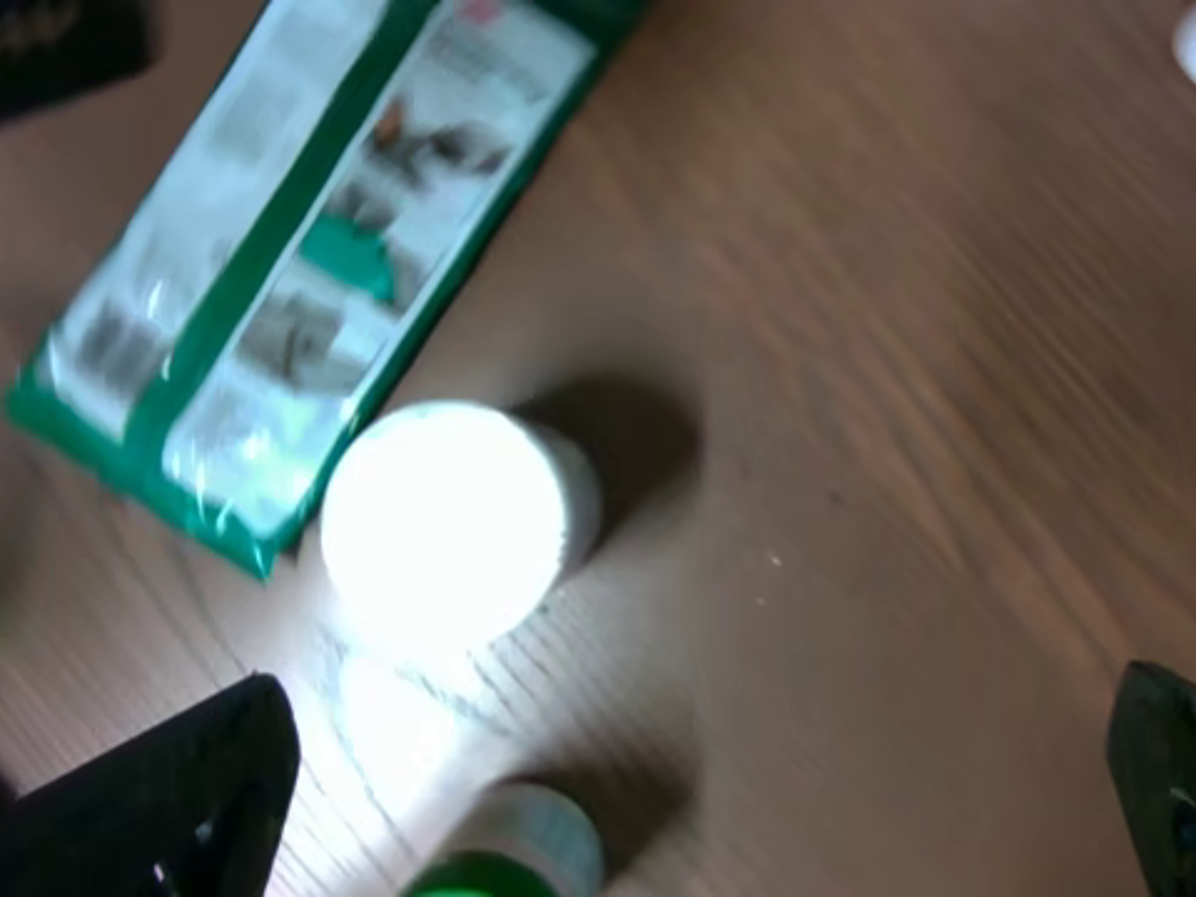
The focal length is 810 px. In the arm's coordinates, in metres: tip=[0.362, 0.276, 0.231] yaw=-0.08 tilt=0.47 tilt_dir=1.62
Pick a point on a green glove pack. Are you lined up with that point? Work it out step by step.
Green glove pack: at (225, 352)
Going straight down, the gripper lands at: (726, 549)
Offset right in the picture ≈ -0.204 m
Offset up in the picture ≈ 0.080 m
Picture right, in the arm's axes = (cos(yaw), sin(yaw)) = (cos(-0.08), sin(-0.08)) = (0.997, -0.080)
Picture up, in the arm's axes = (-sin(yaw), cos(yaw)) = (0.080, 0.997)
Move = offset right * picture right + offset up * picture up = -0.204 * (0.997, -0.080) + 0.080 * (0.080, 0.997) = (-0.197, 0.096) m
Target = tip + move = (0.362, 0.276) + (-0.197, 0.096) = (0.165, 0.372) m
Length of the move = sqrt((-0.197)^2 + 0.096^2) = 0.219 m
Lined up (within 0.02 m)? 0.219 >= 0.02, so no
